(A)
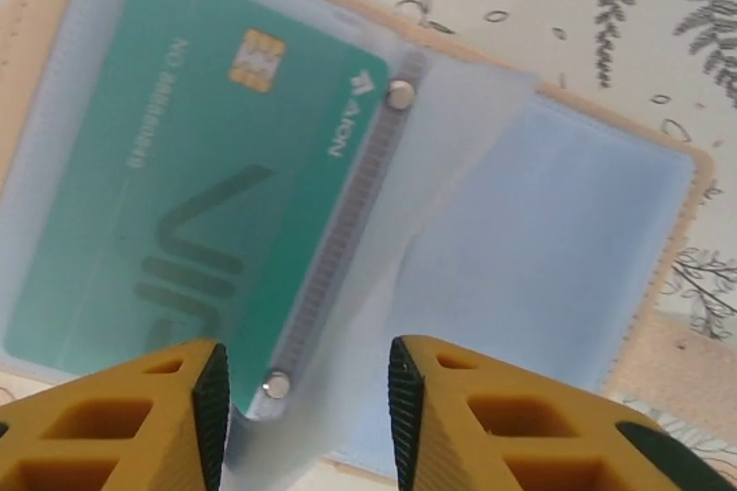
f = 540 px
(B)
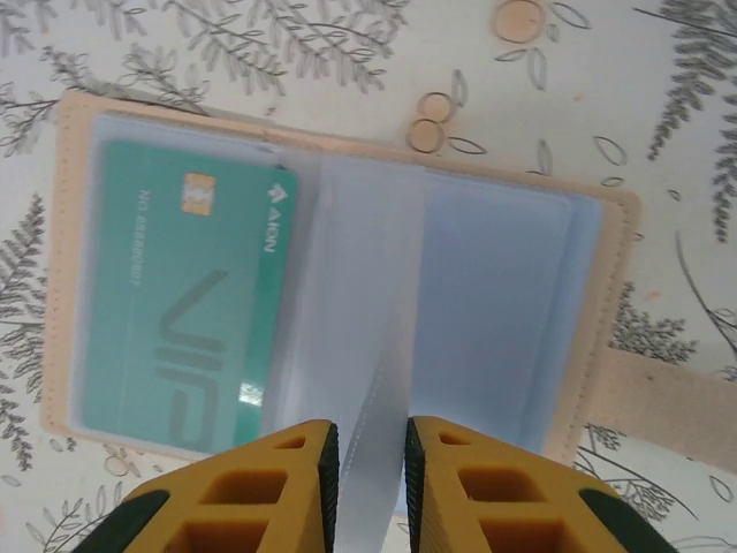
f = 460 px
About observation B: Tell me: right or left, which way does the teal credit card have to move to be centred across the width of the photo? Right
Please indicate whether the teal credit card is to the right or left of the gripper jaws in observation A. Left
